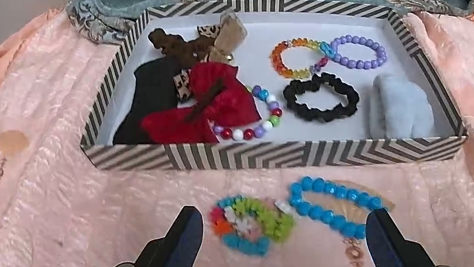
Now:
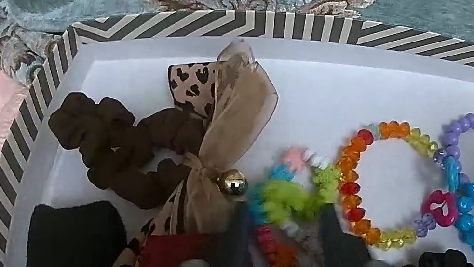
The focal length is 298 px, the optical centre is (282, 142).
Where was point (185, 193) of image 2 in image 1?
[209, 57]
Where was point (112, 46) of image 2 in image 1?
[167, 20]
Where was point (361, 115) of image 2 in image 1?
[286, 39]
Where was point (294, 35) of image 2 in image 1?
[254, 9]
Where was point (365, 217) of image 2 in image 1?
[285, 68]
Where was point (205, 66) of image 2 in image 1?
[214, 26]
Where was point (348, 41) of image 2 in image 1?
[279, 10]
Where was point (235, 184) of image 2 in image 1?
[229, 57]
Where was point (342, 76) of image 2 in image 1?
[278, 26]
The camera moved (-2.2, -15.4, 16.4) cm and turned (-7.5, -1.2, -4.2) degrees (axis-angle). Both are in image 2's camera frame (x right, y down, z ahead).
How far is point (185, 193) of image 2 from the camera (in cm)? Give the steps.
In image 1: (209, 57)
Lens distortion: too large to triangulate
Depth ≈ 11.7 cm
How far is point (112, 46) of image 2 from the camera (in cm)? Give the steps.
In image 1: (167, 20)
Lens distortion: too large to triangulate
Depth ≈ 16.0 cm
